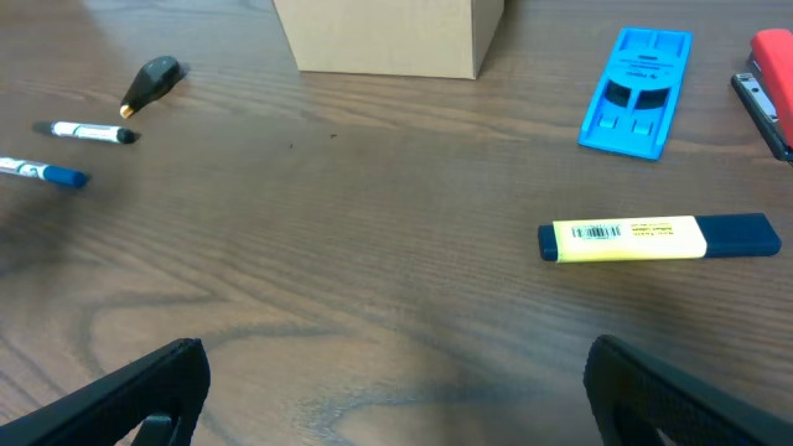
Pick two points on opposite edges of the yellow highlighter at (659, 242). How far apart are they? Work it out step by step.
True size ≈ 2.4 cm
Edge pixels: (658, 216), (660, 257)
Size in pixels = √((660 − 658)² + (257 − 216)²) = 41 px
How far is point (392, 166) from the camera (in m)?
0.312
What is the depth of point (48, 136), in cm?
43.4
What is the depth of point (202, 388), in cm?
9.5
